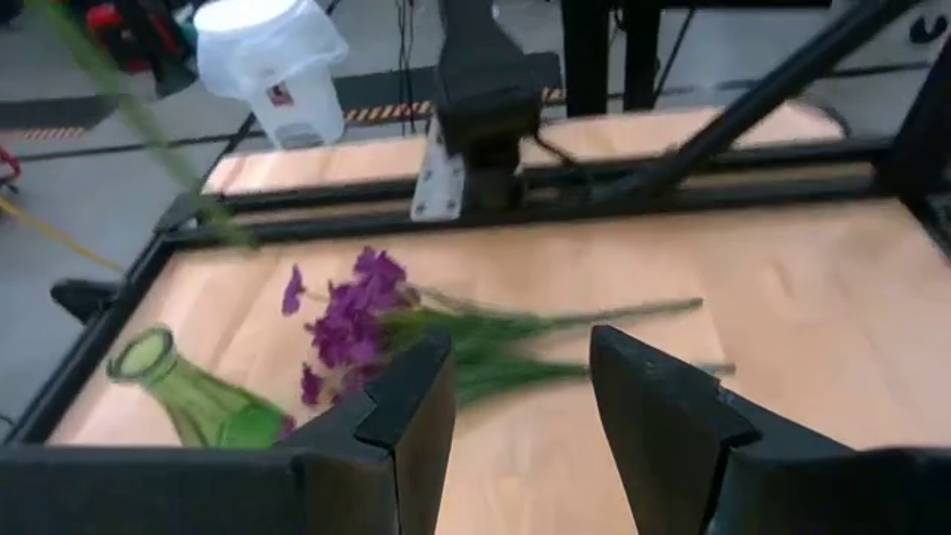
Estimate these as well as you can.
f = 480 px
(1) From the wrist camera's view, toward which side should the purple flower @ (x=312, y=381) be moved to get in line with the gripper?
Solution: right
(2) So, is the green vase @ (x=223, y=418) currently left of my fingers?
Solution: Yes
(3) Moving the gripper 400 mm ahead, are its fingertips left short of the green vase @ (x=223, y=418)?
Solution: No
(4) Would the gripper's fingertips pass the purple flower @ (x=312, y=381) on a forward move of 100 mm?
Solution: No
